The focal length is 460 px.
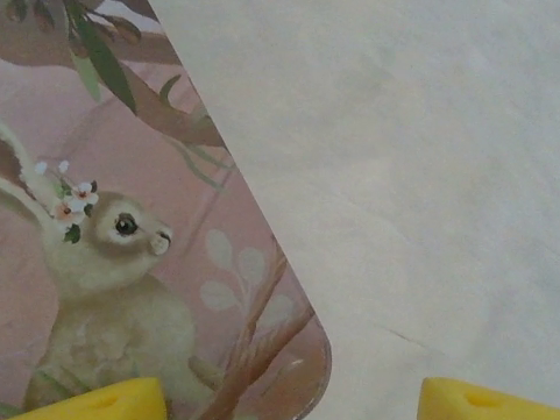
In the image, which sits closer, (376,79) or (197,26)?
(197,26)

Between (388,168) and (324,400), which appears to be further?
(388,168)

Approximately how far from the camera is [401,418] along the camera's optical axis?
0.672 ft

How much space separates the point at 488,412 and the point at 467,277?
0.539 ft

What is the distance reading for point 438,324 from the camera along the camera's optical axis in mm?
217

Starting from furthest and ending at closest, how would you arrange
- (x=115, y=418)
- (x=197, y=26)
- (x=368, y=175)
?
(x=368, y=175) > (x=197, y=26) > (x=115, y=418)

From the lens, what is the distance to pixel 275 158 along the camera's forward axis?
197 millimetres

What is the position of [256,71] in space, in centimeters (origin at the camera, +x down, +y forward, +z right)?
(-5.9, 19.8, -1.0)

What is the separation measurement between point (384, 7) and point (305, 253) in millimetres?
127

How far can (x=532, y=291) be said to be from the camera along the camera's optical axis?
24.0cm

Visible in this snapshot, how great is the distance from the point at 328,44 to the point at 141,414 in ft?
0.587

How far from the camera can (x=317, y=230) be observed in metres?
0.200

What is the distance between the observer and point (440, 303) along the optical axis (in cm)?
21.8

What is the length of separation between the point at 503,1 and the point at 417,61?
73mm

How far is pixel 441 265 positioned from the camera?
22.1cm

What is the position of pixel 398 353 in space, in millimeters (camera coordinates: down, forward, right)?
(66, 208, 55)

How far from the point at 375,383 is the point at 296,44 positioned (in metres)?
0.156

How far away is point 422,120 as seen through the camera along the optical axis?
0.226m

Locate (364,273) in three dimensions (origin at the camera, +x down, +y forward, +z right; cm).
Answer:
(2.9, 20.6, 3.9)

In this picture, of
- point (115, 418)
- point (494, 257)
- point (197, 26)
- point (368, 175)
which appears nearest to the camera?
point (115, 418)

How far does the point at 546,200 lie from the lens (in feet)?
0.818

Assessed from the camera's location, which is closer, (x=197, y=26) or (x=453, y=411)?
(x=453, y=411)

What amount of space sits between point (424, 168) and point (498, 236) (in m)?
0.057
